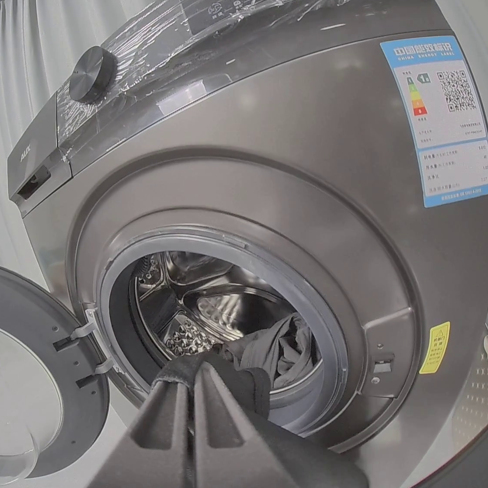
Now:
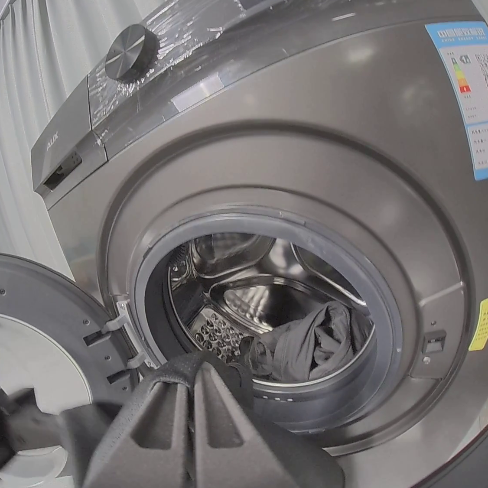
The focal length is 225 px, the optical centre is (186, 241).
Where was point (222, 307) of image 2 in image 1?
[195, 314]
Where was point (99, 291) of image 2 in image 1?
[69, 299]
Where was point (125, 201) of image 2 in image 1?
[89, 215]
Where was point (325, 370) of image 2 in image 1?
[286, 380]
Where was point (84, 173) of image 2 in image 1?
[52, 187]
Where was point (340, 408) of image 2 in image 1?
[298, 418]
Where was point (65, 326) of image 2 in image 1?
[35, 332]
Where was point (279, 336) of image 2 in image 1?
[246, 345]
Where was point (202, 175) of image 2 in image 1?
[155, 196]
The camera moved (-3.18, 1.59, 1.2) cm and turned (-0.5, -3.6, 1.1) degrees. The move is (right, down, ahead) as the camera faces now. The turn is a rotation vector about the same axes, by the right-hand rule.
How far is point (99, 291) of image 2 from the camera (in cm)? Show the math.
In image 1: (69, 299)
Lens distortion: too large to triangulate
Depth by eye ≈ 35.6 cm
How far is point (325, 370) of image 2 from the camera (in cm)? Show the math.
In image 1: (286, 380)
Lens distortion: too large to triangulate
Depth by eye ≈ 28.7 cm
